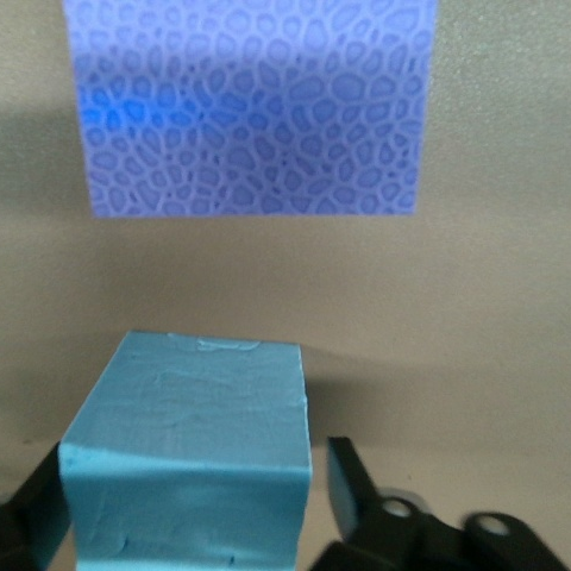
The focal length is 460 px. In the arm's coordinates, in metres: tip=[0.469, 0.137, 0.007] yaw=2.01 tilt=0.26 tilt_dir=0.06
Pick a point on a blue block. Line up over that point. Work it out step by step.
Blue block: pixel (186, 458)
Going straight down, the gripper lands at: (210, 435)
Offset right in the image ≈ 0.002 m
Offset up in the image ≈ 0.035 m, after correcting for the viewing angle (in raw pixels, the point is below the landing spot)
Image right, in the arm's axes = (cos(yaw), sin(yaw)) = (cos(2.01), sin(2.01)) = (-0.425, 0.905)
Image up, in the arm's axes = (-sin(yaw), cos(yaw)) = (-0.905, -0.425)
Move = offset right × image right + offset up × image up = 0.002 × (-0.425, 0.905) + 0.035 × (-0.905, -0.425) = (-0.033, -0.013) m
Target = tip + move = (0.469, 0.137) + (-0.033, -0.013) = (0.436, 0.124) m
Distance to move = √((-0.033)² + (-0.013)²) = 0.035 m
Lined up before the move (within 0.02 m)? 0.035 ≥ 0.02, so no
